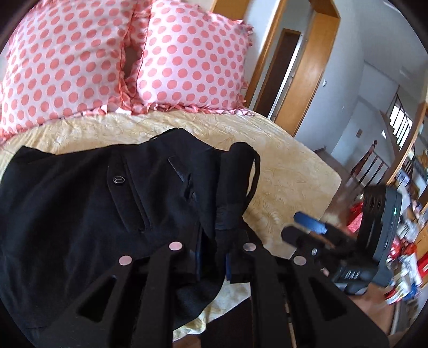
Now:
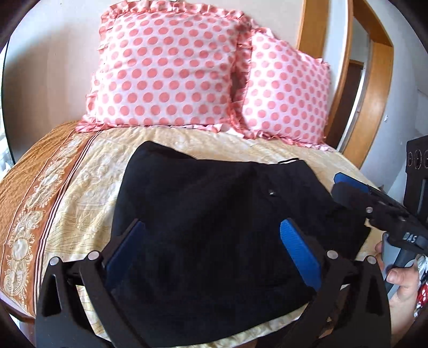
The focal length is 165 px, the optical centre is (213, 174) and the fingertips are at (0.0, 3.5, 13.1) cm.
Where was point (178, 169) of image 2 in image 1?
[34, 172]
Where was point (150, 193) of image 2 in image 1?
[9, 206]
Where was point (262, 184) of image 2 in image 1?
[110, 171]
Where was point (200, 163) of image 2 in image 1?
[54, 160]
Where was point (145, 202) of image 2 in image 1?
[2, 217]
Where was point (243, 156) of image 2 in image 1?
[121, 137]
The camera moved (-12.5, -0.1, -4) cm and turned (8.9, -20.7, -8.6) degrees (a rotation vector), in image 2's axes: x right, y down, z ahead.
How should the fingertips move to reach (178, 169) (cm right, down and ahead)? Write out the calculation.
In image 1: (34, 172)
Lens distortion: too large to triangulate
Depth: about 23.1 cm
Right of the camera = (x - centre x) * depth / focal length = (178 - 213) * 23.1 / 165 = -4.9 cm
Down from the camera = (y - centre y) * depth / focal length = (169 - 174) * 23.1 / 165 = -0.7 cm
From the fingertips = (right, down, depth) - fingertips = (-4.9, -0.7, 23.1) - (0.0, 3.5, 13.1) = (-4.9, -4.2, 10.0) cm
Between the fingers? no
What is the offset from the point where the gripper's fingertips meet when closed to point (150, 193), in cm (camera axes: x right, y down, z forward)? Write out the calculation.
In image 1: (9, 206)
Lens distortion: too large to triangulate
Depth: about 19.2 cm
Right of the camera: about -7.8 cm
Down from the camera: about 2.4 cm
From the fingertips = (right, down, depth) - fingertips = (-7.8, 2.4, 19.2) - (0.0, 3.5, 13.1) = (-7.8, -1.1, 6.1) cm
Between the fingers? no
